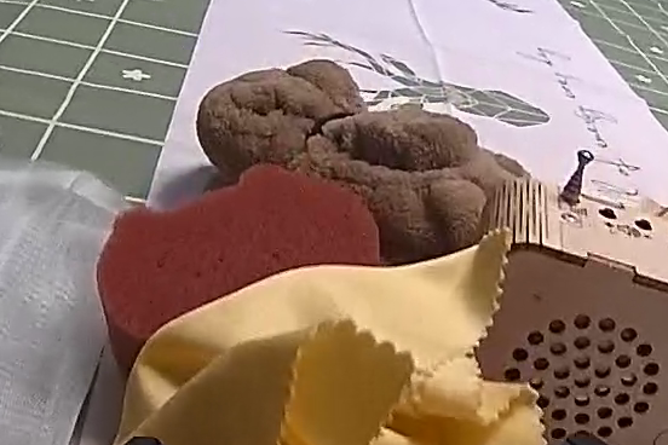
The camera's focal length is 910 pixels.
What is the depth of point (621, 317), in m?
0.220
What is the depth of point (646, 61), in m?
0.688
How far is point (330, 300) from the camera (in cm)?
19.8
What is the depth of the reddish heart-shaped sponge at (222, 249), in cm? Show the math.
Real size ≈ 7.3 cm
Endpoints: (101, 301), (354, 194)
Size in the image = √((354 − 101)² + (301 − 194)²) = 275 px
Depth = focal length × real size / size in the image = 910 × 7.3 / 275 = 24.2 cm
